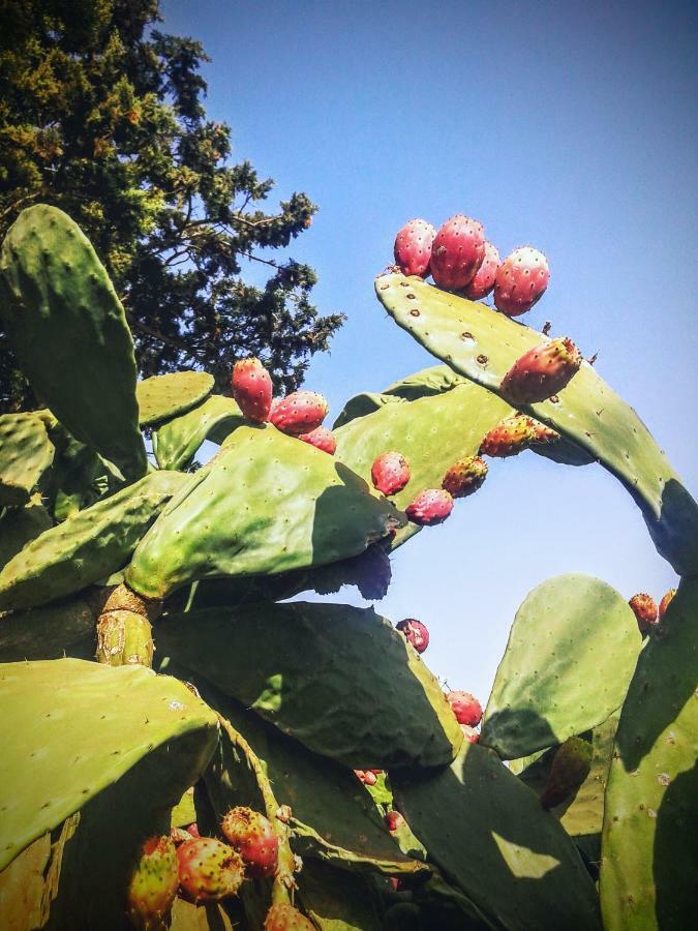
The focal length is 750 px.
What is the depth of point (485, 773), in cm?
80.9
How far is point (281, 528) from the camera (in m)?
0.732
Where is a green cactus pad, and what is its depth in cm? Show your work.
Location: (324, 677)
Edges: (169, 619), (460, 734)
Size in the image = sqrt((460 - 169)^2 + (734 - 619)^2) = 313 px
True size ≈ 32.0 cm
Depth = focal length * true size / size in the image = 750 * 32.0 / 313 = 76.7 cm
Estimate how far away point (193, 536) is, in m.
0.694
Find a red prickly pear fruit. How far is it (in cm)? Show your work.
Location: (541, 372)
Edges: (504, 398), (576, 348)
Size in the image = sqrt((576 - 504)^2 + (398 - 348)^2) = 88 px
True size ≈ 7.2 cm
Depth = focal length * true size / size in the image = 750 * 7.2 / 88 = 61.4 cm
